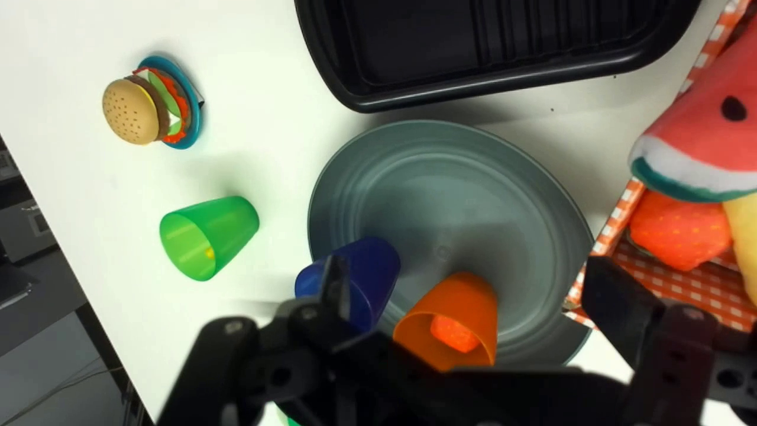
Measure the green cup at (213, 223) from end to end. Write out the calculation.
Real span: about 10.1 cm
Opposite edges: (171, 261), (243, 198)
Span in pixels = sqrt((243 - 171)^2 + (261 - 198)^2) = 96 px
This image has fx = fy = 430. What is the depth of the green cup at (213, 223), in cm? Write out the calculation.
Distance = focal length * real span / span in pixels = 430 * 10.1 / 96 = 45.2 cm
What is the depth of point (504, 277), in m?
0.371
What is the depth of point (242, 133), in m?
0.451
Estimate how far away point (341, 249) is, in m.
0.377
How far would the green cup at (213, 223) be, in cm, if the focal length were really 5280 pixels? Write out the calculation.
Distance = focal length * real span / span in pixels = 5280 * 10.1 / 96 = 555.5 cm
